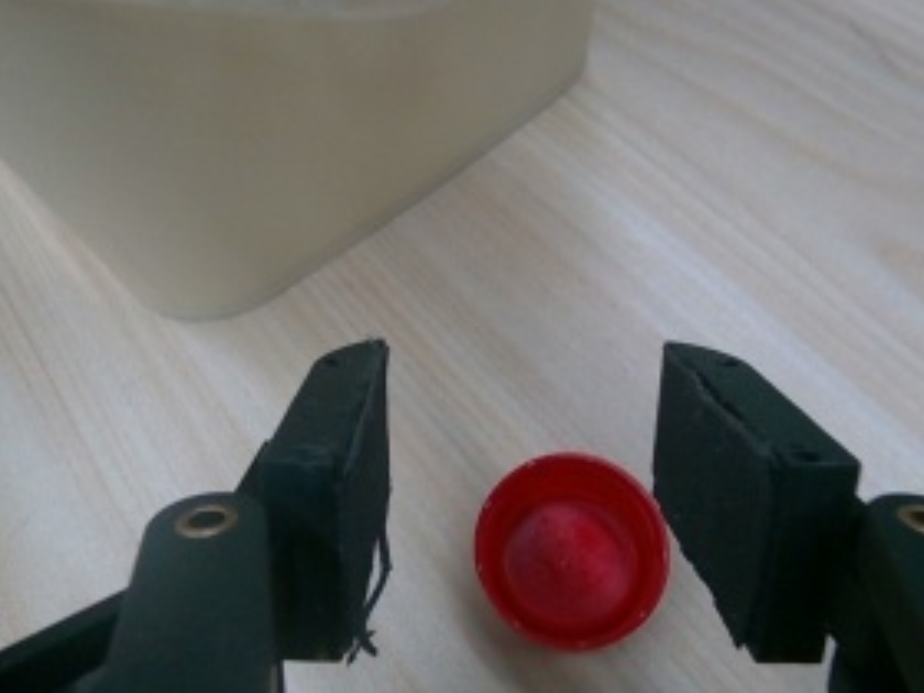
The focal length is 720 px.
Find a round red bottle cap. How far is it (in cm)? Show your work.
Pixel: (572, 526)
Edge pixels: (572, 453), (572, 648)
Size in pixels = 648 - 453 = 195 px
Real size ≈ 3.2 cm
Distance = focal length * real size / size in pixels = 720 * 3.2 / 195 = 11.8 cm
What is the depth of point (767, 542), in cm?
7.1
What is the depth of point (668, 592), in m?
0.127
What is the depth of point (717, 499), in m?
0.081
